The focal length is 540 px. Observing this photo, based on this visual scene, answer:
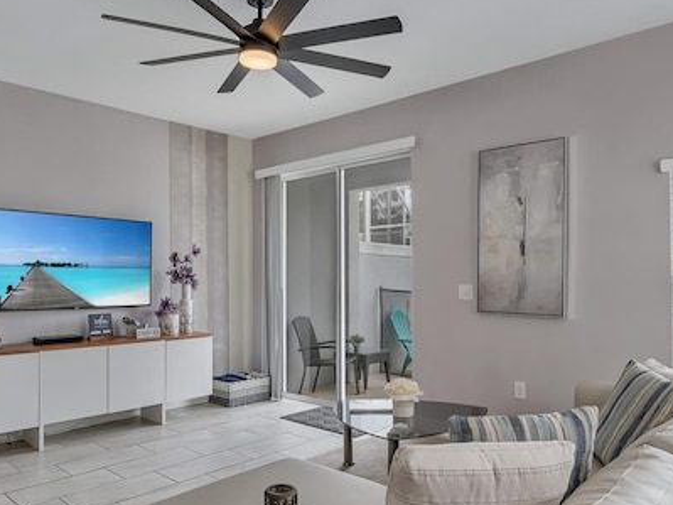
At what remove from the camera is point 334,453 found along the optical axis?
3.79 meters

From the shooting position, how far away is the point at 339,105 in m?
4.82

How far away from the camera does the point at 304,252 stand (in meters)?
5.61

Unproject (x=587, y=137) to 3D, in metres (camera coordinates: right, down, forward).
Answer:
(1.64, -0.74, 3.68)

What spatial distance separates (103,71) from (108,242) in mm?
1394

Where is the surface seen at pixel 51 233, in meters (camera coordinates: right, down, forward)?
(-2.24, -0.14, 4.19)

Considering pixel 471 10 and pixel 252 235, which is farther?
pixel 252 235

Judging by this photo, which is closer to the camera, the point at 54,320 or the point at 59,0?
the point at 59,0

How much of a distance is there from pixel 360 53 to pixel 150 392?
309 centimetres

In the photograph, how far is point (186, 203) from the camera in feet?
17.4

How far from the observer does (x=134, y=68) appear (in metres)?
3.87

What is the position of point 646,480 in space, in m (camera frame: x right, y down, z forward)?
(0.65, 0.48, 1.16)

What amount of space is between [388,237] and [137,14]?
8.86ft

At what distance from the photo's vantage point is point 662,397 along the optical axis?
207 cm

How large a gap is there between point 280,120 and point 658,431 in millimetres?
4341

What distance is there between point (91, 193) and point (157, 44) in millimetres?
1649

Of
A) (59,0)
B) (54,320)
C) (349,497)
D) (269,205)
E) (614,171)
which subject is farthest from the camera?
(269,205)

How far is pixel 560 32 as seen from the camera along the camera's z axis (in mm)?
3486

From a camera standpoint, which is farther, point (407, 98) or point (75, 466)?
point (407, 98)

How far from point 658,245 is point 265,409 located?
11.5ft

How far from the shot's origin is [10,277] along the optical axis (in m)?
3.99

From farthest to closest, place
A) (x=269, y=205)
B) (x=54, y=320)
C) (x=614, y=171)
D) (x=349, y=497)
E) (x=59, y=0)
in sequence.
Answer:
(x=269, y=205)
(x=54, y=320)
(x=614, y=171)
(x=59, y=0)
(x=349, y=497)

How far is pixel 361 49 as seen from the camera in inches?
144
